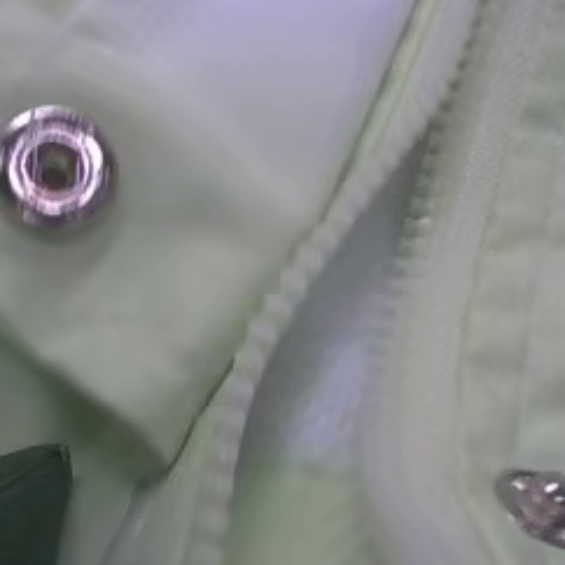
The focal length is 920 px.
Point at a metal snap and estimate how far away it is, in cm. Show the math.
Location: (54, 159)
Endpoints: (26, 111), (80, 219)
Size in the image = sqrt((80 - 26)^2 + (219 - 111)^2) = 121 px
Actual size ≈ 1.2 cm
Depth = focal length * actual size / size in the image = 920 * 1.2 / 121 = 9.1 cm
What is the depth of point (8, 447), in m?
0.095
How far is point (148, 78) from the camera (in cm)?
9.5
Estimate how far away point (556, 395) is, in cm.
9.7
